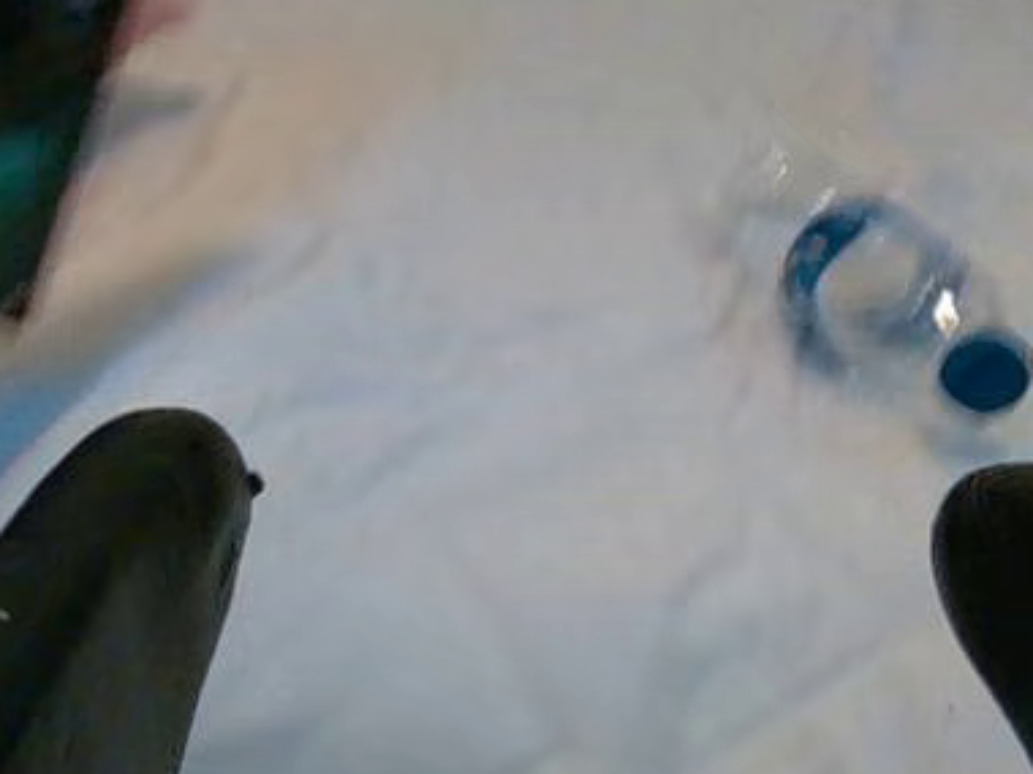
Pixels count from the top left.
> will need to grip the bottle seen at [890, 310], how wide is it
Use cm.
6.3 cm
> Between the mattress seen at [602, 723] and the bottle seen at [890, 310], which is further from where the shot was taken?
the bottle
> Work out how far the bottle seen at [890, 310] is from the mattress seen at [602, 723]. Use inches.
8.1 in
